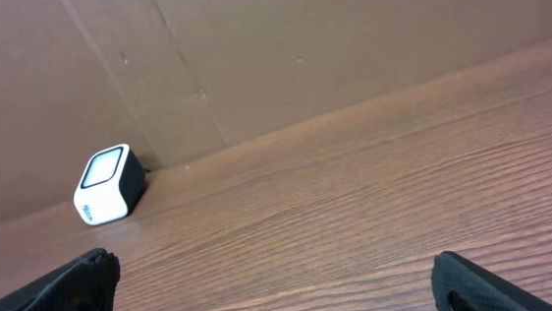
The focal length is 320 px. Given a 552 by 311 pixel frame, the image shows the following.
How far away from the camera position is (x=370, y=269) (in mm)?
287

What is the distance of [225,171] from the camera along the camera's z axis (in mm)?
559

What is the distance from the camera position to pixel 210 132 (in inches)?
25.18

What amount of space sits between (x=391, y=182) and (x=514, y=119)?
0.180 meters

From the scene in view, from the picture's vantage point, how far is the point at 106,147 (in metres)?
0.661

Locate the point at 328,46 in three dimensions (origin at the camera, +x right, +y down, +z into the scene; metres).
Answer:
(0.093, -0.191, 0.555)

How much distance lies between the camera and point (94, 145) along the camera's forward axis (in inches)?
25.96

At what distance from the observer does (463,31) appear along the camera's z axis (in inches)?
21.14

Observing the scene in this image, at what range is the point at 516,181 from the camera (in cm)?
30.8

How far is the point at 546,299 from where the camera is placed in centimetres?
21.5

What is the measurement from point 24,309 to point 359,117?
528 mm

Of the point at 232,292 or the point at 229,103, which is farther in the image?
the point at 229,103

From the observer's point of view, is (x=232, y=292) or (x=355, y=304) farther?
(x=232, y=292)

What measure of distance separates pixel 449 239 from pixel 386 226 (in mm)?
58

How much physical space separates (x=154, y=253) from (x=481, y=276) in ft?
1.398

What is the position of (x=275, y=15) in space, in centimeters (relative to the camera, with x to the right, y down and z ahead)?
(0.0, -23.6, 53.1)

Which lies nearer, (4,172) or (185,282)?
(185,282)
